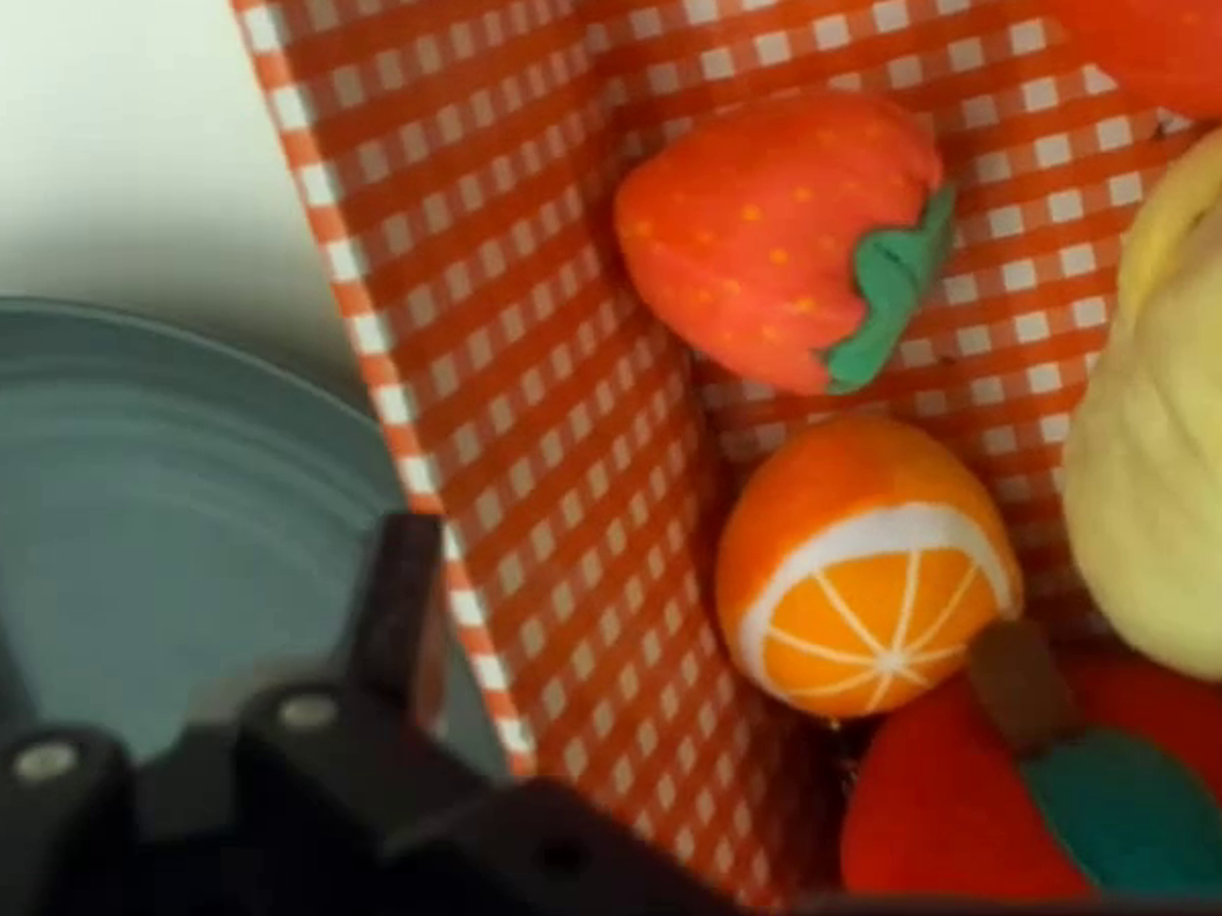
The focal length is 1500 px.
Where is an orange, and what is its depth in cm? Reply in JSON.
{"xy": [868, 568], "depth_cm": 25.1}
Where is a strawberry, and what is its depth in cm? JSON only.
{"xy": [786, 217], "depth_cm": 23.3}
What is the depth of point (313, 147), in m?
0.196
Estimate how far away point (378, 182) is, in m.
0.206
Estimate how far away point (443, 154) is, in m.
0.222
